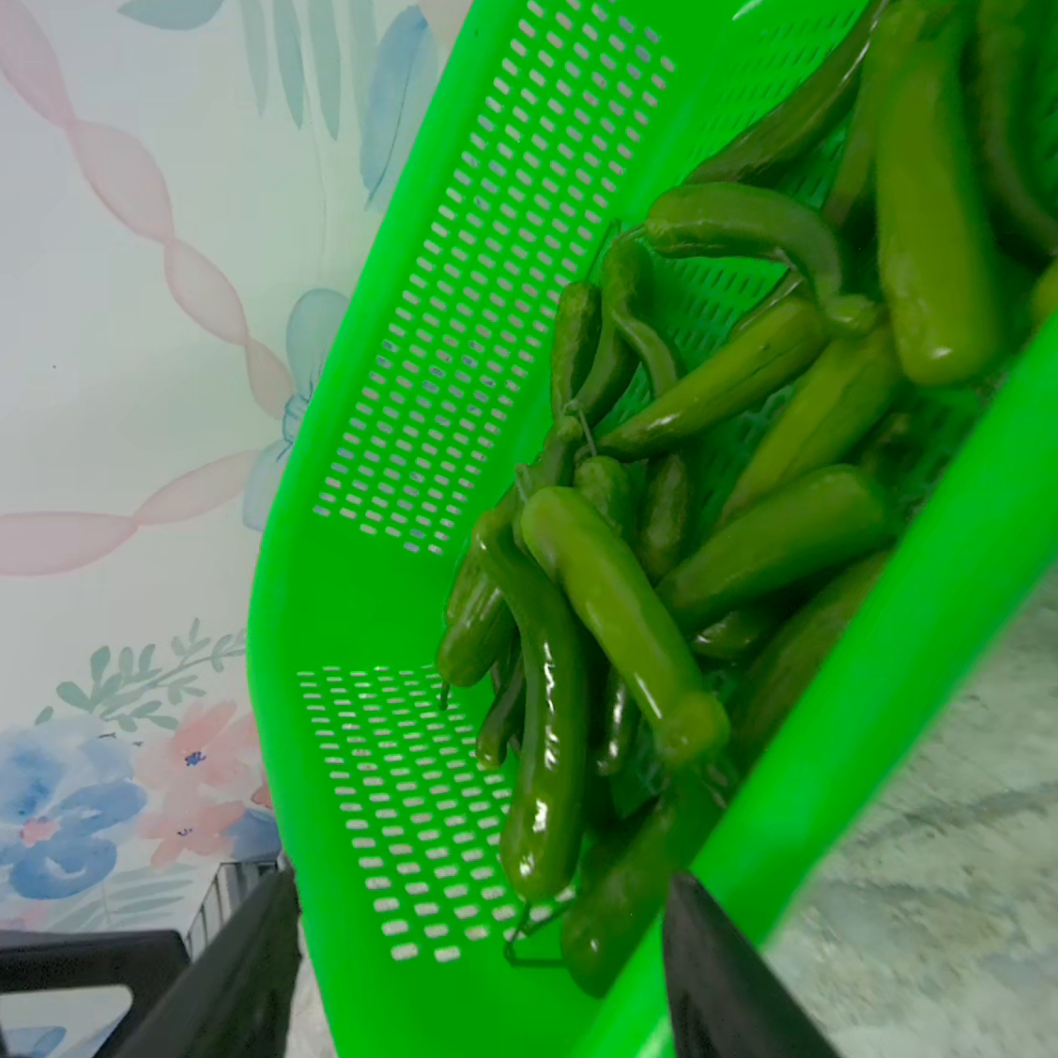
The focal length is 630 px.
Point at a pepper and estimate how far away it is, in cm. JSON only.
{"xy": [582, 555], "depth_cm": 16.9}
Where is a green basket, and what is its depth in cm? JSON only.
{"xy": [601, 82], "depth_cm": 27.3}
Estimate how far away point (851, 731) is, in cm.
8.9
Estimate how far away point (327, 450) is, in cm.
29.4
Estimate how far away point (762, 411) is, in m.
0.20
